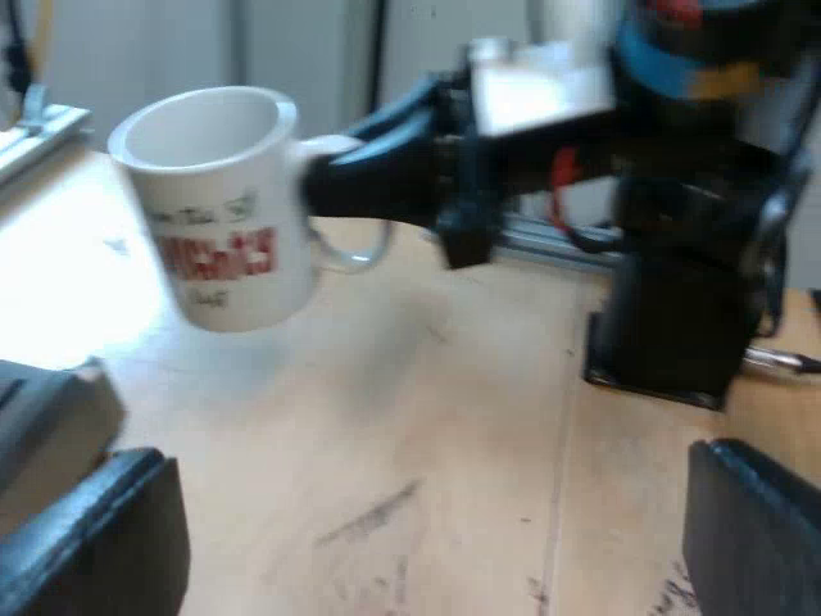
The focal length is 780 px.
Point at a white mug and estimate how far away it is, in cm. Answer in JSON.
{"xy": [225, 212], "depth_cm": 34.2}
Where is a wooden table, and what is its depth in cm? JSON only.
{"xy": [423, 438], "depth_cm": 46.2}
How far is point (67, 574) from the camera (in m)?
0.085
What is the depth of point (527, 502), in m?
0.432
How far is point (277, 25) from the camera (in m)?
1.263
